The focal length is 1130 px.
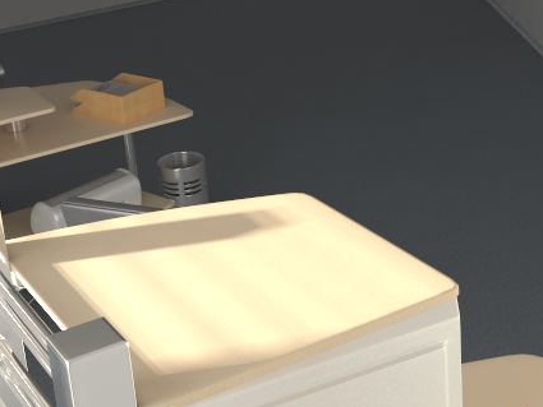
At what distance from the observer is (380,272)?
1.59 meters

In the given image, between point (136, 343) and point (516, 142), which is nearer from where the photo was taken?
point (136, 343)

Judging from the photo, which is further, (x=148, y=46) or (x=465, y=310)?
(x=148, y=46)

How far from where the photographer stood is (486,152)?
18.9 ft

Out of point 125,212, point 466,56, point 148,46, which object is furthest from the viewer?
point 148,46

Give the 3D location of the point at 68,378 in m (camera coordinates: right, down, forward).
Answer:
(-0.22, 0.19, 1.28)

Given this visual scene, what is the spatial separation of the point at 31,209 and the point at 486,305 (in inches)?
76.2

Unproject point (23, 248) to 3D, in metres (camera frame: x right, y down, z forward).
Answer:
(-0.38, 0.07, 1.75)

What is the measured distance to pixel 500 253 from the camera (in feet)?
15.6

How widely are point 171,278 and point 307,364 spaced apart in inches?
10.8

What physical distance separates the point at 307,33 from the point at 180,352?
673 centimetres

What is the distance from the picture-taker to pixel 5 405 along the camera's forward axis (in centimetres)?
179

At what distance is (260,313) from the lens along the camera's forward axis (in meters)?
1.51

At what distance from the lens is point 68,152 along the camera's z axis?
6227 mm

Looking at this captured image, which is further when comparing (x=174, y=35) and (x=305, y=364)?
(x=174, y=35)

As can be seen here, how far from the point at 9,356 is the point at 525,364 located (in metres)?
1.40

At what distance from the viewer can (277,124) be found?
6371 mm

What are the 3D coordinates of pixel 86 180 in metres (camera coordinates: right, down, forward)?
(-0.95, -0.12, 5.84)

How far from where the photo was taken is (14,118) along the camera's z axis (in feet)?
13.5

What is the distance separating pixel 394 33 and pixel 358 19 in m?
0.49

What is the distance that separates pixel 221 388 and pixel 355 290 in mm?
263

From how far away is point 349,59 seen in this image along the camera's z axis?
7.38 metres

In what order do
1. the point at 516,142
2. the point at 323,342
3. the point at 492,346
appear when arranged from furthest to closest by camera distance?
1. the point at 516,142
2. the point at 492,346
3. the point at 323,342
